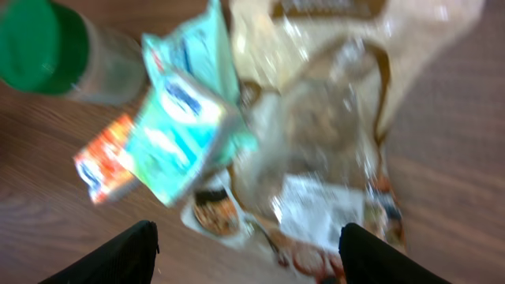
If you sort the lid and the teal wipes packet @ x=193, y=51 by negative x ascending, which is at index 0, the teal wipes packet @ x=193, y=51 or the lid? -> the teal wipes packet
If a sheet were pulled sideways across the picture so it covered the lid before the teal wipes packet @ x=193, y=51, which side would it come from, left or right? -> left
